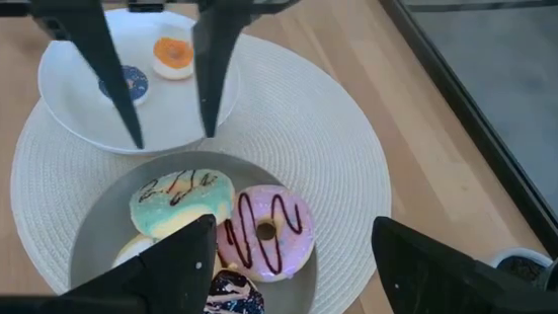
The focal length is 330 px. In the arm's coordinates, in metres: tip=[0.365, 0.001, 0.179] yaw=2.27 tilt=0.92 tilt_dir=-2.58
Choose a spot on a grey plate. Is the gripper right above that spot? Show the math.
Grey plate: pixel (94, 233)
Spot straight below the gripper: (248, 310)
Error right in the image ~ -0.120 m
Error up in the image ~ 0.058 m
Image right, in the arm's axes = (cos(yaw), sin(yaw)) = (cos(2.27), sin(2.27)) = (-0.644, 0.765)
Image up, in the arm's axes = (-sin(yaw), cos(yaw)) = (-0.765, -0.644)
Move = error right * image right + error up * image up = -0.120 * (-0.644, 0.765) + 0.058 * (-0.765, -0.644) = (0.033, -0.129) m
New position = tip + move = (0.365, 0.001) + (0.033, -0.129) = (0.398, -0.128) m
Distance to move = sqrt(0.033**2 + (-0.129)**2) = 0.133 m
Lined up (within 0.02 m)? 0.133 >= 0.02, so no
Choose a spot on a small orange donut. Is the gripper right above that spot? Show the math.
Small orange donut: pixel (174, 53)
Spot straight below the gripper: (248, 310)
Error right in the image ~ -0.087 m
Error up in the image ~ 0.262 m
Image right, in the arm's axes = (cos(yaw), sin(yaw)) = (cos(2.27), sin(2.27)) = (-0.644, 0.765)
Image up, in the arm's axes = (-sin(yaw), cos(yaw)) = (-0.765, -0.644)
Move = error right * image right + error up * image up = -0.087 * (-0.644, 0.765) + 0.262 * (-0.765, -0.644) = (-0.144, -0.235) m
New position = tip + move = (0.365, 0.001) + (-0.144, -0.235) = (0.221, -0.234) m
Distance to move = sqrt((-0.144)**2 + (-0.235)**2) = 0.276 m
Lined up (within 0.02 m)? 0.276 >= 0.02, so no
